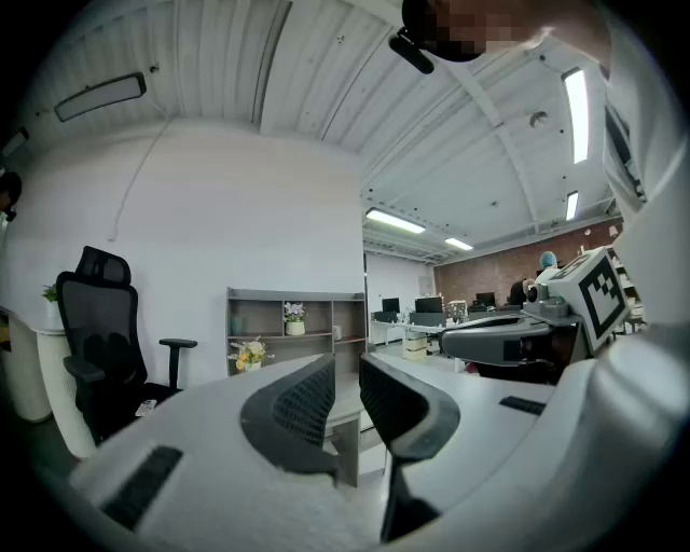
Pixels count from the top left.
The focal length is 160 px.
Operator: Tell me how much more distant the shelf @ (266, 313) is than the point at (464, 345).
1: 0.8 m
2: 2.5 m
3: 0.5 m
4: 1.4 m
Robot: 1: 0.8 m
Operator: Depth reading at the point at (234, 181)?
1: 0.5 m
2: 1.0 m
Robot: 2: 1.0 m
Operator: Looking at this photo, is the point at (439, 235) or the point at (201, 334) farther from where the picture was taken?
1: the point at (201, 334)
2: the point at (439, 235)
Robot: 2: the point at (439, 235)
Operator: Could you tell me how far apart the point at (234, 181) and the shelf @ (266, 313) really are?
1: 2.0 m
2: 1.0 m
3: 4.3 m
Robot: 2: 1.0 m
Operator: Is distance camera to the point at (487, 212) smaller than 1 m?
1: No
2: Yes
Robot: 1: No
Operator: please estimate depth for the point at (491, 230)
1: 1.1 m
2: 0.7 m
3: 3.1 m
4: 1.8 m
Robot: 3: 3.1 m
